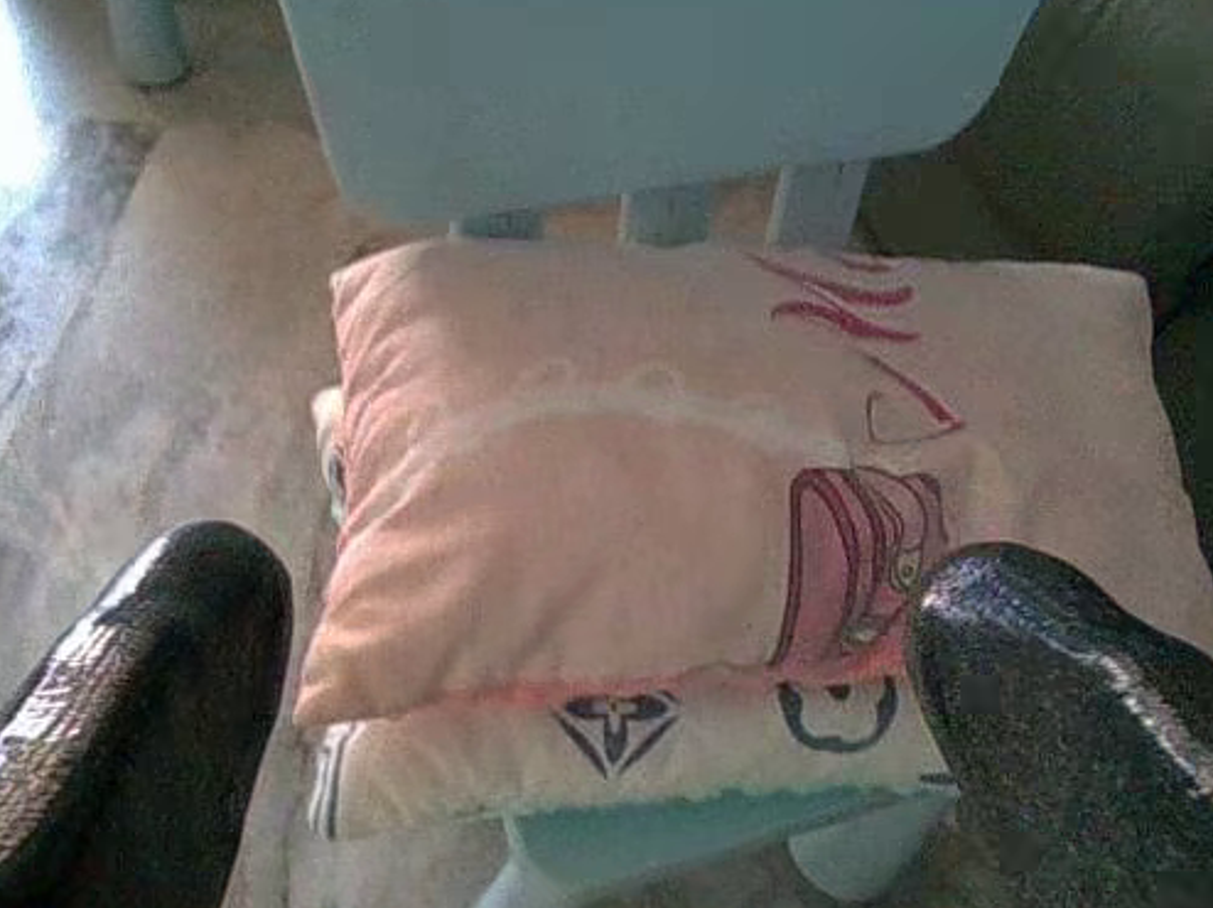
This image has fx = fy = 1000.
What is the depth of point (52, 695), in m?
0.07
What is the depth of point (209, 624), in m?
0.08
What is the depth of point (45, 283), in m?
1.04
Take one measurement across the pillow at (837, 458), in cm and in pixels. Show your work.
Real size: about 36.4 cm
Opposite edges: (347, 484), (1168, 441)
Size in pixels = sqrt((1168 - 347)^2 + (484 - 441)^2) = 822 px
